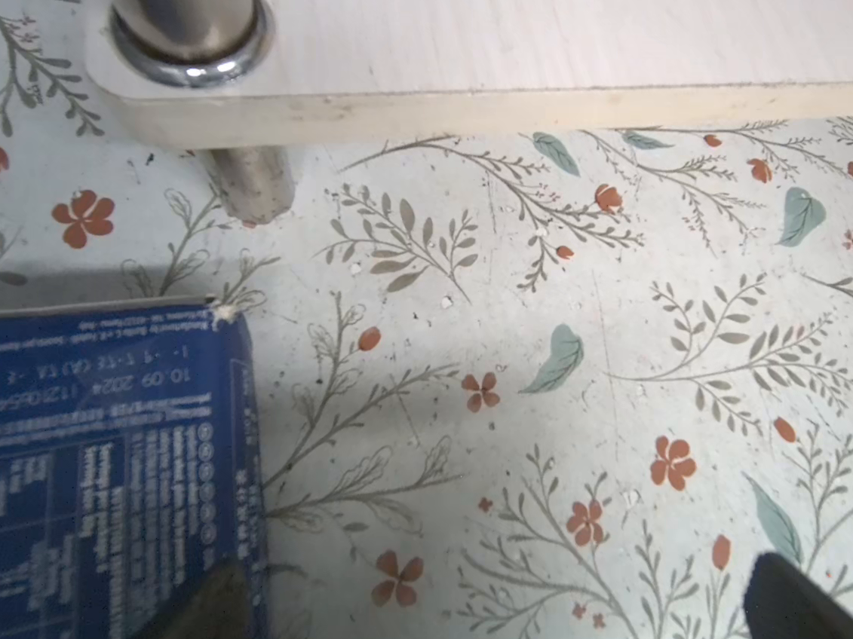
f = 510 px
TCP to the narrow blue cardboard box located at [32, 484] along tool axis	1.2 cm
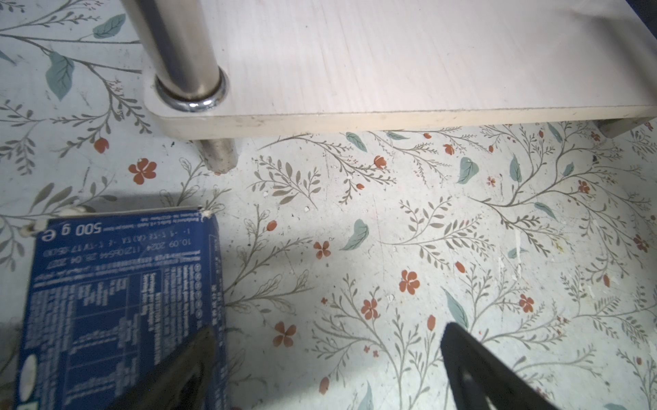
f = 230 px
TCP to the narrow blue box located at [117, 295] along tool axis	1.1 cm
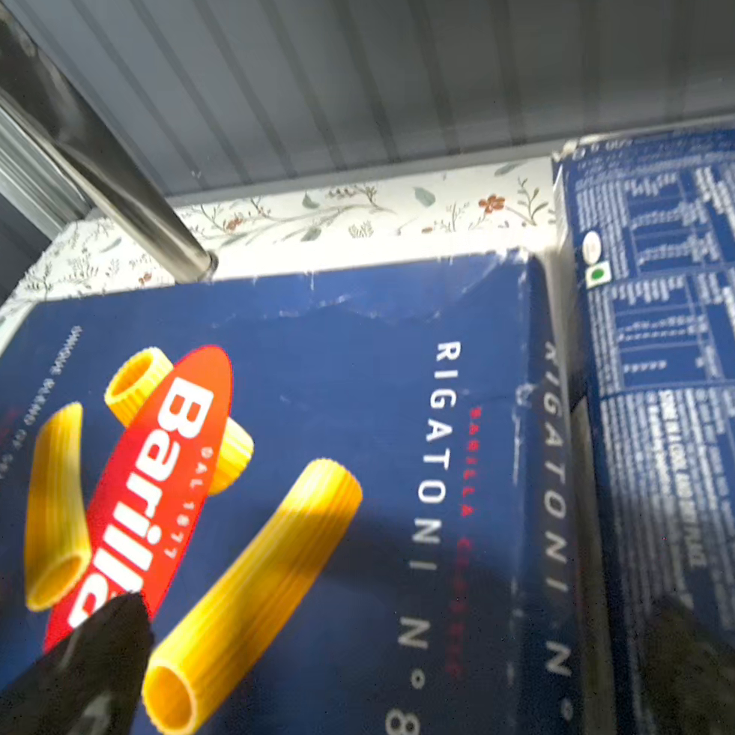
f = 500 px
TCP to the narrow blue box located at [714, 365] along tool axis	6.2 cm
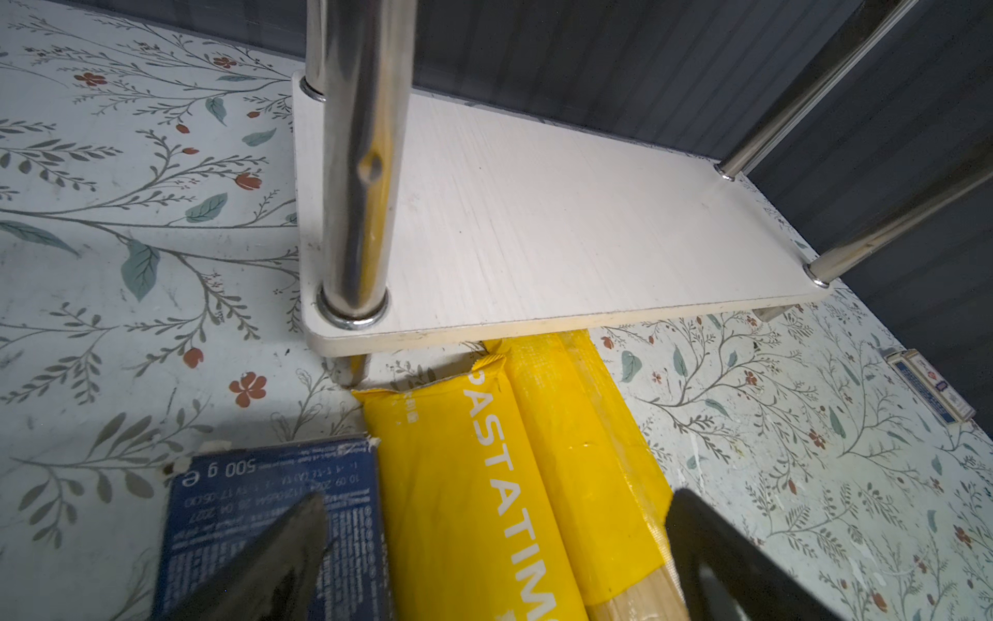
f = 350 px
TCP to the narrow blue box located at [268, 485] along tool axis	2.8 cm
